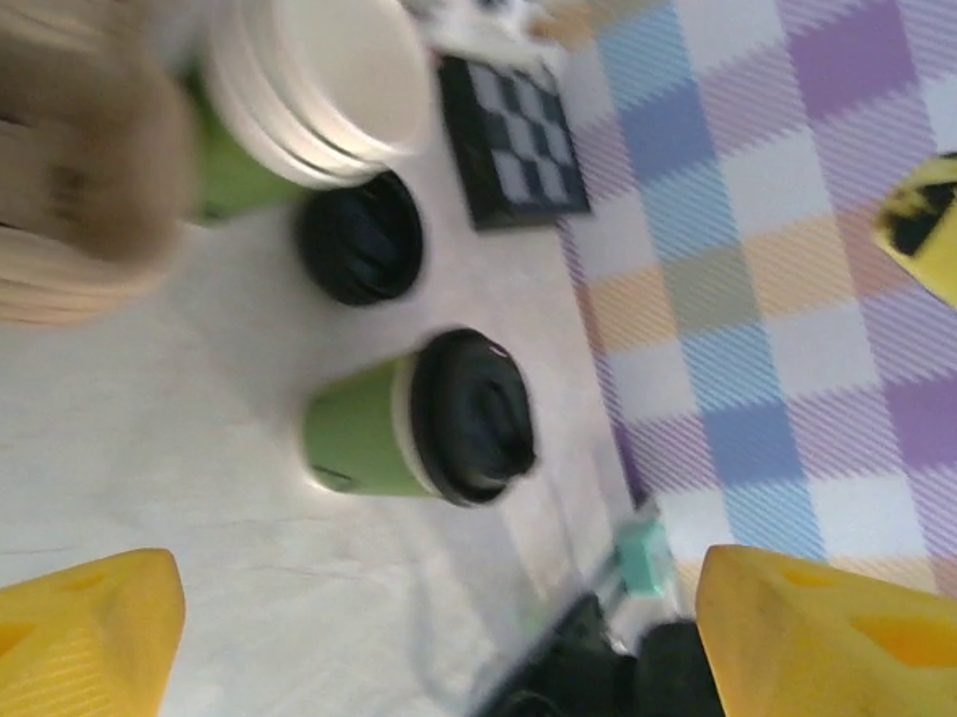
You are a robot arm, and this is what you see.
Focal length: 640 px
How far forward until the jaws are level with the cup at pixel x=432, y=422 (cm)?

18 cm.

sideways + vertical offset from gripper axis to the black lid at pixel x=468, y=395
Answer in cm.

2 cm to the right, 8 cm down.

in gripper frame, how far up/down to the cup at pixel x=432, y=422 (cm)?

9 cm down.

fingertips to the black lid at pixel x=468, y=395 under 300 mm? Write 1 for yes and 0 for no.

1

